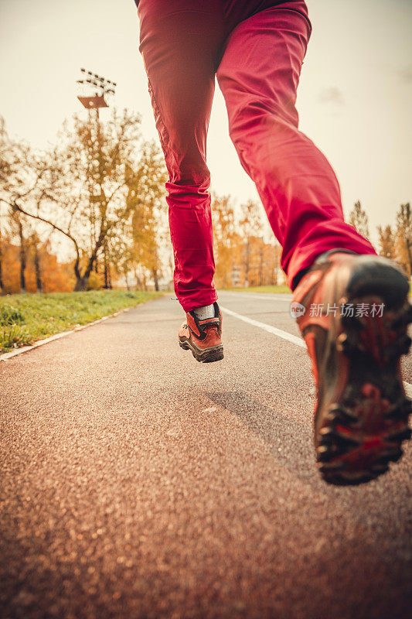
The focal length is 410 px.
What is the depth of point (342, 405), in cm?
56.0
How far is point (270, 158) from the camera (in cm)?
73.5
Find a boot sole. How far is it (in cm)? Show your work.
Location: (368, 398)
Edges: (351, 483), (383, 298)
Size in the image = sqrt((383 - 351)**2 + (483 - 298)**2) = 188 px
Real size ~ 26.1 cm
Depth = focal length * real size / size in the image = 410 * 26.1 / 188 = 56.9 cm
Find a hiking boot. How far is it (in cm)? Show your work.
Location: (202, 336)
Edges: (192, 311), (209, 362)
Size in the image = sqrt((209 - 192)**2 + (362 - 311)**2) = 54 px
Real size ~ 15.5 cm
Depth = focal length * real size / size in the image = 410 * 15.5 / 54 = 117.7 cm
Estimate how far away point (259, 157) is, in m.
0.755
